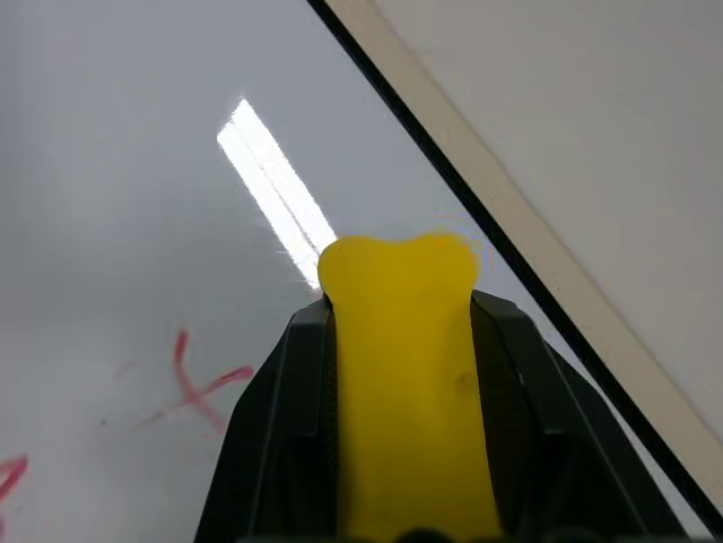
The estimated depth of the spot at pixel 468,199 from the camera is 0.122m.
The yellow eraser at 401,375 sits 0.086m from the camera.
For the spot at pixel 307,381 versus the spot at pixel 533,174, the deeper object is the spot at pixel 533,174.
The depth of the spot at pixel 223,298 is 0.112m.
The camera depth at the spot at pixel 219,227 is 0.116m.
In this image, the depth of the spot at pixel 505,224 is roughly 0.121m.
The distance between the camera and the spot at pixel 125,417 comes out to 0.104m.
